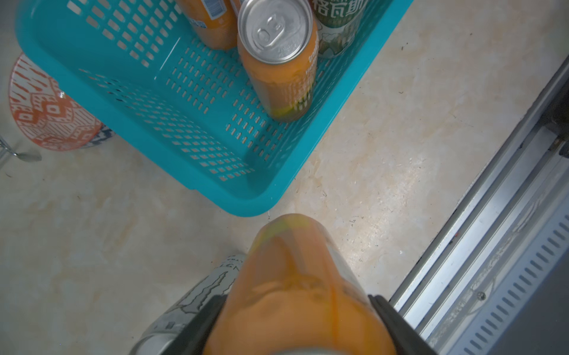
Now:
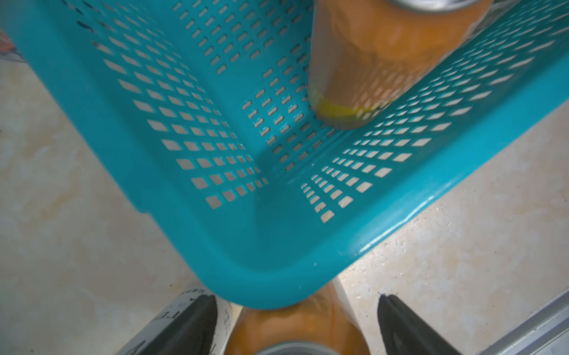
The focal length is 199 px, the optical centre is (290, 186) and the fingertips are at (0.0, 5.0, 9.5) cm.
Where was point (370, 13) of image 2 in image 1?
[263, 69]
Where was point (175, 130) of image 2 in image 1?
[193, 150]
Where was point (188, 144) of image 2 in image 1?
[201, 155]
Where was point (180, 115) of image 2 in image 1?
[192, 143]
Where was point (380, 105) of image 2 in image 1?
[302, 98]
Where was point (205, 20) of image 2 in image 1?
[187, 84]
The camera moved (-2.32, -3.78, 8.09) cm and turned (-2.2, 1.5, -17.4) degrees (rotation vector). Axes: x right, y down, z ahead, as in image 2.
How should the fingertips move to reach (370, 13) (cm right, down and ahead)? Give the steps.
In image 1: (263, 69)
Lens distortion: small
With the camera's turn undone = (263, 69) rotated by (2.2, -1.5, 17.4) degrees = (295, 55)
Disparity in x = 295 − 370 = -75 px
Pixels from centre = 295 − 290 = 5 px
Depth = (focal length × move right − pixels from centre × move ahead) ÷ disparity = (199 × (-2.32) − 5 × 8.09) ÷ (-75) = (-461.68 − 40.45) ÷ (-75) = -502.13 ÷ (-75) = 6.7 cm
Right of the camera ≈ 2.7 cm
Down from the camera ≈ -5.4 cm
From the fingertips = (right, down, depth) − fingertips = (2.7, -5.4, 6.7) − (0.0, 5.0, 9.5) = (2.7, -10.4, -2.8) cm
Is that point where the fingertips would close? no
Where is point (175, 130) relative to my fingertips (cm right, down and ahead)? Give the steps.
In image 1: (193, 150)
Lens distortion: small
With the camera's turn undone = (193, 150) rotated by (2.2, -1.5, 17.4) degrees = (202, 113)
Disparity in x = 202 − 175 = 27 px
Pixels from centre = 202 − 290 = -88 px
Depth = (focal length × move right − pixels from centre × move ahead) ÷ disparity = (199 × (-2.32) − (-88) × 8.09) ÷ 27 = (-461.68 − (-711.92)) ÷ 27 = 250.24 ÷ 27 = 9.3 cm
Right of the camera ≈ -5.4 cm
Down from the camera ≈ -2.4 cm
From the fingertips = (right, down, depth) − fingertips = (-5.4, -2.4, 9.3) − (0.0, 5.0, 9.5) = (-5.4, -7.4, -0.2) cm
Is that point where the fingertips would close? no
